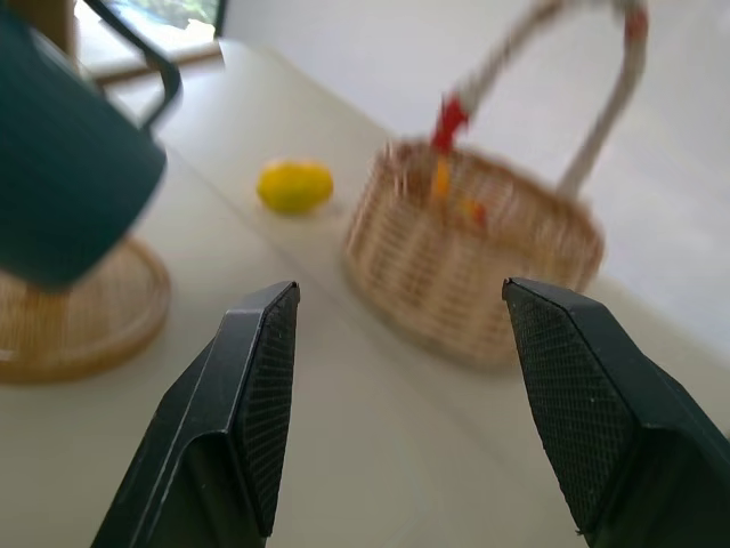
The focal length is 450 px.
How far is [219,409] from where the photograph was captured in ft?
0.198

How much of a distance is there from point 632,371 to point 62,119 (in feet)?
0.621

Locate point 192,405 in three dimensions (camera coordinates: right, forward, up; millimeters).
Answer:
(-23, 61, -18)

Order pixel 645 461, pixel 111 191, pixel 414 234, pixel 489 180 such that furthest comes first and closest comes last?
1. pixel 489 180
2. pixel 414 234
3. pixel 111 191
4. pixel 645 461

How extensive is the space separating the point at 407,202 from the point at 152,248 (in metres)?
0.194

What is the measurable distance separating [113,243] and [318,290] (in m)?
0.206

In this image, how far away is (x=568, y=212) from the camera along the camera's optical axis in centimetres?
42.3

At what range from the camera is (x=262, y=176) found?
42.0 centimetres

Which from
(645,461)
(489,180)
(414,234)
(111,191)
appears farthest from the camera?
(489,180)

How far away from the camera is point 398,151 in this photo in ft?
1.239

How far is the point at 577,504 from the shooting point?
2.76 inches

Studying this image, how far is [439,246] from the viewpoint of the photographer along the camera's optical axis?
31.1 centimetres

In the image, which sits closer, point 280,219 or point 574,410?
point 574,410

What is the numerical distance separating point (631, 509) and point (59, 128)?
0.640 ft

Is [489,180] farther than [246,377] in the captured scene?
Yes

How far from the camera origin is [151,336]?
0.899 ft

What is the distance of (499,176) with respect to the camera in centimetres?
43.8

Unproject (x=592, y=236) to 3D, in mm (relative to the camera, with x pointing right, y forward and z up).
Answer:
(206, 396, 33)

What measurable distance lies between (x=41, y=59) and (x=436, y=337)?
27.7 cm

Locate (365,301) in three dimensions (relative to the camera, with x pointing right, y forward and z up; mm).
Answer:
(5, 381, -24)

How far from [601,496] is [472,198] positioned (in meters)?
0.405

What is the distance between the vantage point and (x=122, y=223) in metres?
0.182

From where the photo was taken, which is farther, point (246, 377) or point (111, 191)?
point (111, 191)
